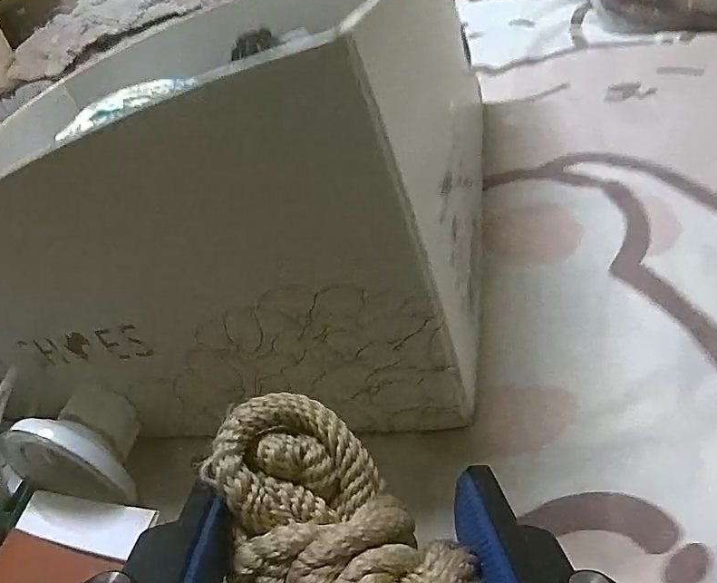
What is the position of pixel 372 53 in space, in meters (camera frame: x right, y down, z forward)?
(0.003, -0.048, 0.106)

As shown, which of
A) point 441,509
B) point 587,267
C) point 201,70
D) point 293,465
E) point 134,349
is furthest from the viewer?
point 201,70

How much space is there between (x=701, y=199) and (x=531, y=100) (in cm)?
15.5

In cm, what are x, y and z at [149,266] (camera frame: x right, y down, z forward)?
(-5.5, -0.7, 14.0)

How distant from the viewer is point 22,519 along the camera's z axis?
0.535ft

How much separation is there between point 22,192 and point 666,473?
0.187m

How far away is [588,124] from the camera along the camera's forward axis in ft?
0.939

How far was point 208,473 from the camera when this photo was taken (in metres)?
0.102

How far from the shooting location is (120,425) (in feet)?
0.586

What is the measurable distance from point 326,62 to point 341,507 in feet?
0.277

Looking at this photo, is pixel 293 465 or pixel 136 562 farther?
pixel 293 465

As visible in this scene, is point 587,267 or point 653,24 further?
point 653,24

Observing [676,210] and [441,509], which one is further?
[676,210]

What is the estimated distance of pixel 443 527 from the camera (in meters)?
0.137

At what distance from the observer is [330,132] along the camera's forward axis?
108mm

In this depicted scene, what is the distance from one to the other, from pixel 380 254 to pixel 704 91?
288 mm

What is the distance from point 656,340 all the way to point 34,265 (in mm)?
194

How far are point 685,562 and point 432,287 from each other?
0.301 feet

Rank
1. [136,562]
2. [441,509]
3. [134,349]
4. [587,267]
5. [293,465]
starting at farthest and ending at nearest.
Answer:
[587,267], [134,349], [441,509], [293,465], [136,562]

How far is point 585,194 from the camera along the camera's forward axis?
9.27 inches

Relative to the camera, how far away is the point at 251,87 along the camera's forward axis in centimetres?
10.4

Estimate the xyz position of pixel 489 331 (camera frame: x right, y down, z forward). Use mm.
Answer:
(45, 13, 189)

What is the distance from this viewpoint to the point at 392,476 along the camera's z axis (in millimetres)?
155
